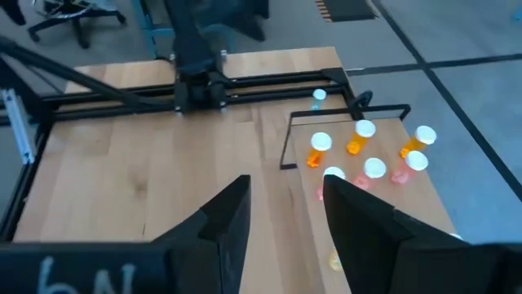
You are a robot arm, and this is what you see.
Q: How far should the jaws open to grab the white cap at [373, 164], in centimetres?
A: 2.9 centimetres
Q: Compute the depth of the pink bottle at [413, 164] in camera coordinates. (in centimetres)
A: Depth: 34.4 centimetres.
